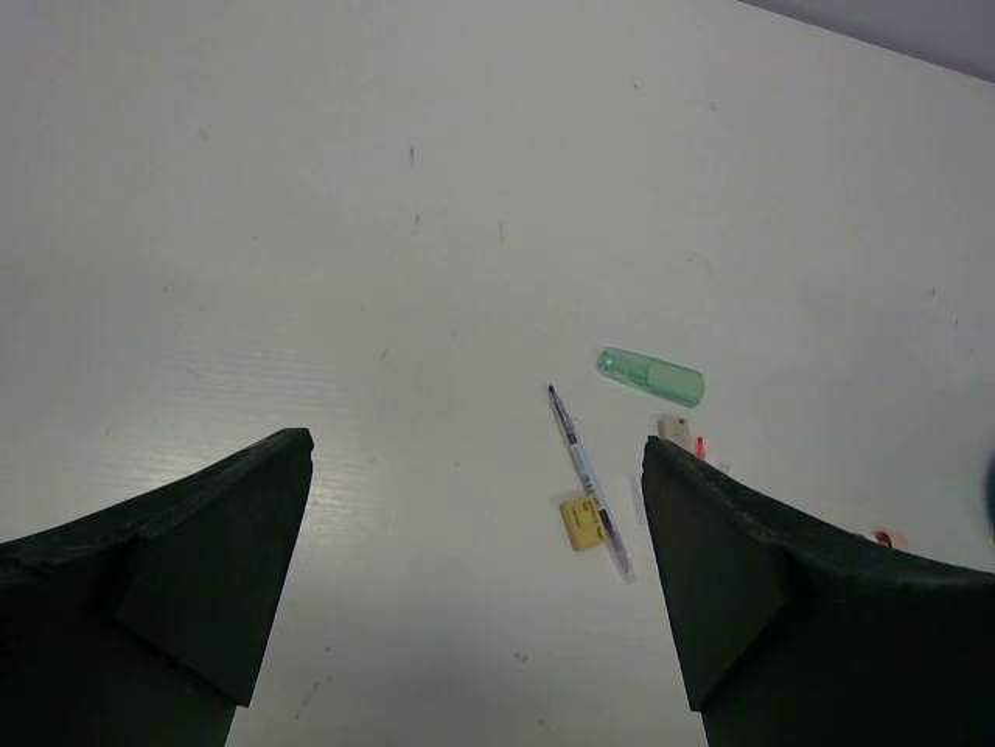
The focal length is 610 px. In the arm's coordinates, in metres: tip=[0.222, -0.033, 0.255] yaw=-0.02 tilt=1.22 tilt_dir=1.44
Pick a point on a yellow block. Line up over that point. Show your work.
Yellow block: pixel (582, 520)
Spot straight below the gripper: (368, 526)
Gap right in the picture ≈ 0.138 m
Gap up in the picture ≈ 0.008 m
Picture right, in the arm's axes = (cos(yaw), sin(yaw)) = (cos(-0.02), sin(-0.02)) = (1.000, -0.020)
Picture up, in the arm's axes = (-sin(yaw), cos(yaw)) = (0.020, 1.000)
Move = gap right * picture right + gap up * picture up = 0.138 * (1.000, -0.020) + 0.008 * (0.020, 1.000) = (0.138, 0.005) m
New position = tip + move = (0.222, -0.033) + (0.138, 0.005) = (0.360, -0.028) m
Distance to move = sqrt(0.138^2 + 0.005^2) = 0.138 m
Lined up to begin with (within 0.02 m)? 0.138 >= 0.02, so no
